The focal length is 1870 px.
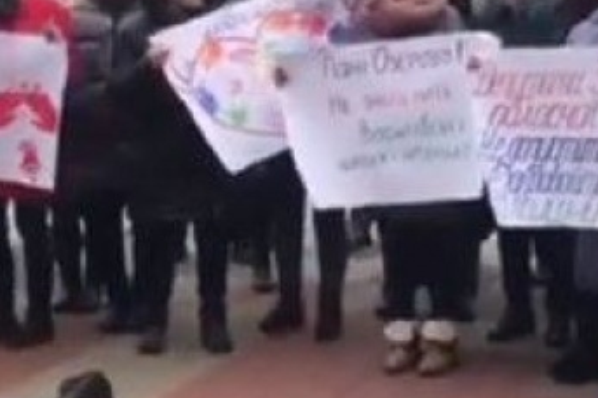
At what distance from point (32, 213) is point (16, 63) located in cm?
72

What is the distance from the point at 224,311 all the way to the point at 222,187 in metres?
0.60

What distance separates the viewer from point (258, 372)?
8.26 metres

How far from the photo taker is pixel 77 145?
8.91 metres

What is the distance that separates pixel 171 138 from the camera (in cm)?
864

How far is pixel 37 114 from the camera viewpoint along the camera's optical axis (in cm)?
860

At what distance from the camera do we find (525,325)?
878cm

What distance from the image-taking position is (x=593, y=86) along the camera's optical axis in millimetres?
7403

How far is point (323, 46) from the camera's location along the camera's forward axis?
8.29 meters

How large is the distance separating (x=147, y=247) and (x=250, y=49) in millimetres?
1085

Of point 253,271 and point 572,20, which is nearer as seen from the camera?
point 572,20

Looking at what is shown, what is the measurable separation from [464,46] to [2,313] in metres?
2.65

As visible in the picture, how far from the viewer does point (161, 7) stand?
8693 millimetres

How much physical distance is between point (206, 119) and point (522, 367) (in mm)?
1782

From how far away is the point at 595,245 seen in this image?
7395mm

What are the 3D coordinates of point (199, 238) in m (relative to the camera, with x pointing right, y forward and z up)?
(-0.46, 8.74, -0.18)

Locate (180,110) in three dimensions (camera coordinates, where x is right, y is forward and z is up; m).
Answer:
(-0.54, 8.58, 0.40)

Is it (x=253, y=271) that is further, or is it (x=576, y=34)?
(x=253, y=271)

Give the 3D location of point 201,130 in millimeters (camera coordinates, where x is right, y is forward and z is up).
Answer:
(-439, 8467, 311)

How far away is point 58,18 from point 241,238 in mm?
1709
